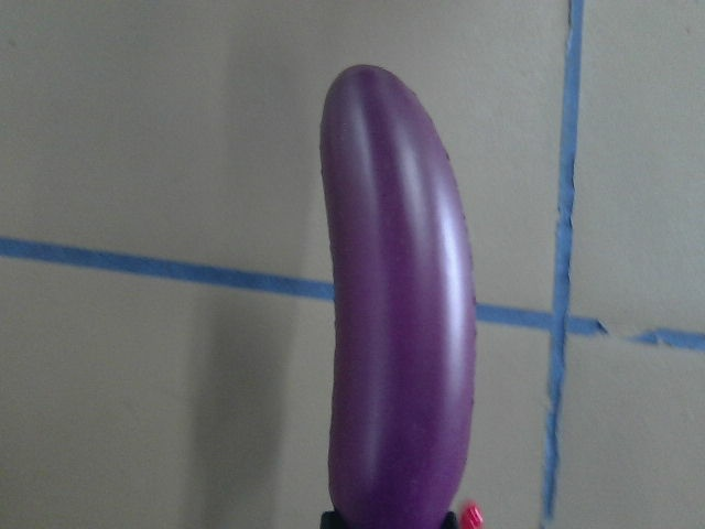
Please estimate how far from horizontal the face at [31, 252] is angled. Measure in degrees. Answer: 0
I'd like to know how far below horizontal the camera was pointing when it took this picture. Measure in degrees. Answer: 83
